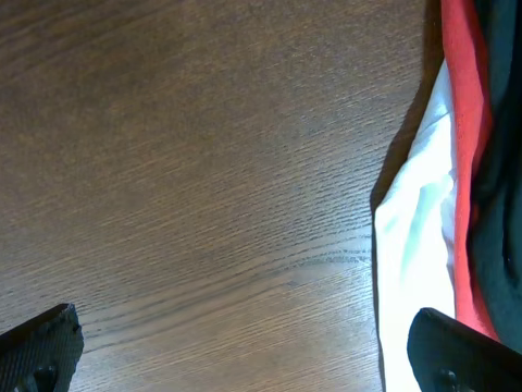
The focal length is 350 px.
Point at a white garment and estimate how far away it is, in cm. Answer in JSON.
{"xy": [415, 211], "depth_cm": 21.2}
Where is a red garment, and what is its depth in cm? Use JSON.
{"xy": [463, 43], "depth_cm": 17.3}
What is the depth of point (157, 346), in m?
0.240
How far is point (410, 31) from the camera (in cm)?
18.5
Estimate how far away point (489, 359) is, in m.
0.066
